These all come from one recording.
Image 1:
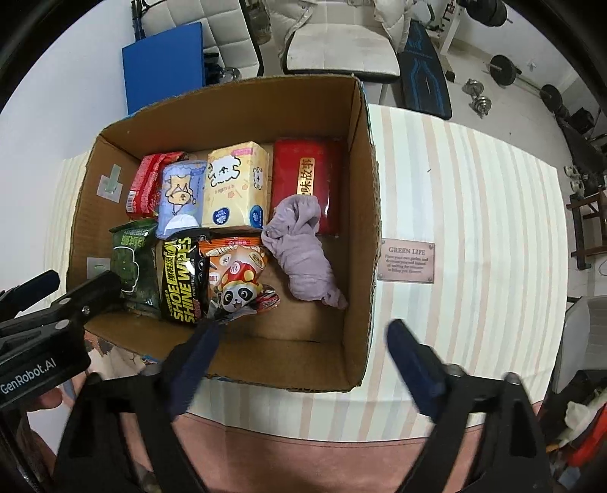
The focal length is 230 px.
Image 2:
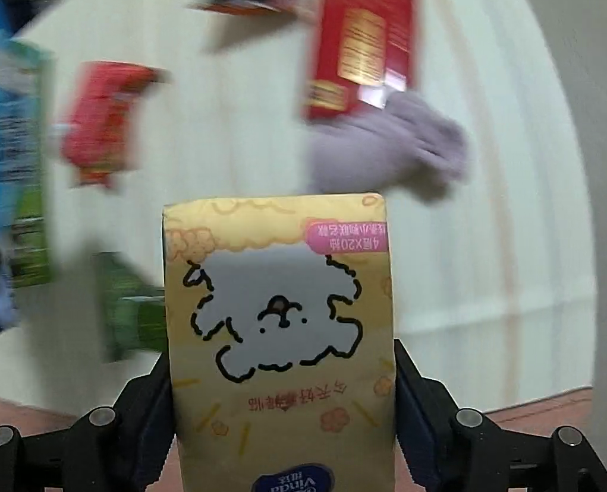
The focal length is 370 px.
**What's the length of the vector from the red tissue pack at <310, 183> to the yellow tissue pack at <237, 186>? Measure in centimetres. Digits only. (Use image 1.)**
7.6

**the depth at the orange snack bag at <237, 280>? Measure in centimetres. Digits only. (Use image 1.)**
20.8

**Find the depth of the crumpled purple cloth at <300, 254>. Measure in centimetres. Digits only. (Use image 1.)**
20.5

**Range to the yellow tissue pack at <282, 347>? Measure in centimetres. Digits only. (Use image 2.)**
9.2

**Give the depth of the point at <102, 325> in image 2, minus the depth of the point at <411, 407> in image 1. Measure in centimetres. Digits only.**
5.2

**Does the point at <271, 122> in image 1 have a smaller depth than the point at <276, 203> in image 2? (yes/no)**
No.

